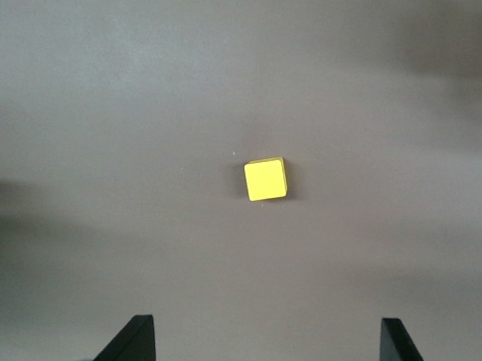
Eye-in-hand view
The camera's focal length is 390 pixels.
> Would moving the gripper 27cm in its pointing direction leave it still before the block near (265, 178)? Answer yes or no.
Yes
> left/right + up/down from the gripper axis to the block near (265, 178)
Left: 0.027m, then up: 0.031m
